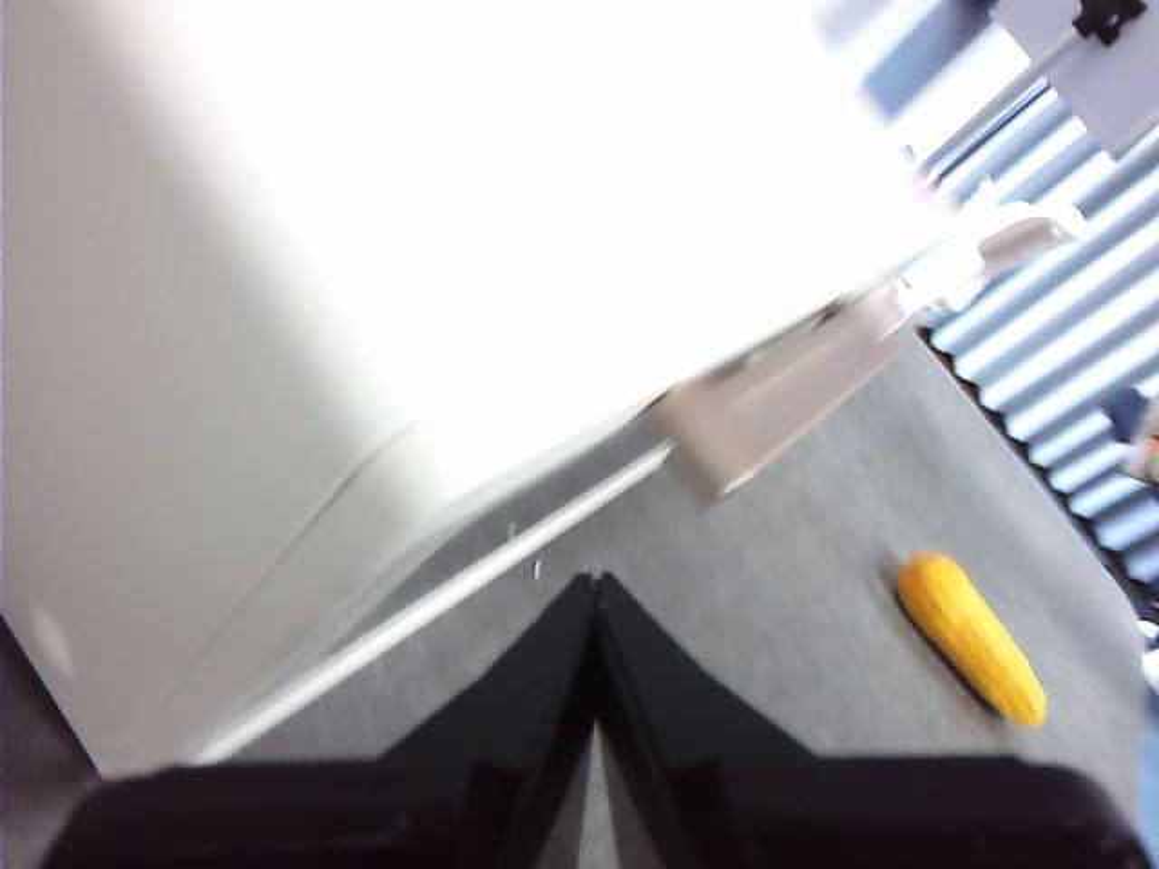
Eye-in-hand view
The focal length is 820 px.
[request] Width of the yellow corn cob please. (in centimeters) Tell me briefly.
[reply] The yellow corn cob has a width of 5 cm.
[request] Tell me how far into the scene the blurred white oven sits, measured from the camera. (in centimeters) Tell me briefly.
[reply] From the viewpoint of this photo, the blurred white oven is 13 cm away.
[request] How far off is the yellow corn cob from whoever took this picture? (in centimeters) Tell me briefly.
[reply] From the viewpoint of this photo, the yellow corn cob is 55 cm away.
